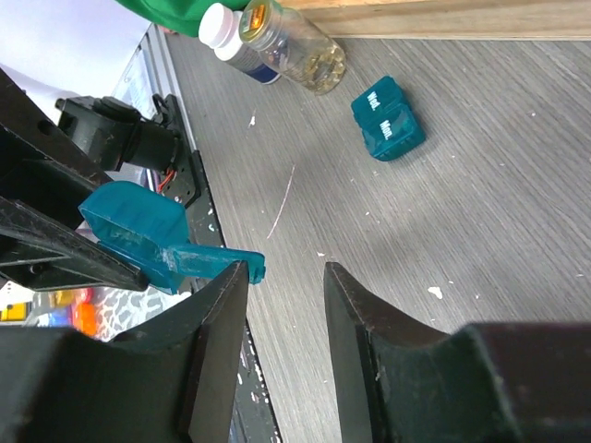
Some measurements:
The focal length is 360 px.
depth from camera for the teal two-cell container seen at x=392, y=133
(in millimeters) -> approx. 269 millimeters
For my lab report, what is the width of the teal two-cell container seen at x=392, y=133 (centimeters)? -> approx. 4.0 centimeters
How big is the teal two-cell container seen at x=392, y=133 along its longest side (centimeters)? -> approx. 6.0 centimeters
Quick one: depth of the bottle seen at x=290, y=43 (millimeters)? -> approx. 297 millimeters
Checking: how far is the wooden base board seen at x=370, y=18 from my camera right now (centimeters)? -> approx. 28.8 centimeters
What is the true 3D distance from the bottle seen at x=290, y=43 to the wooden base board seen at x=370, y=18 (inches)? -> approx. 2.6 inches
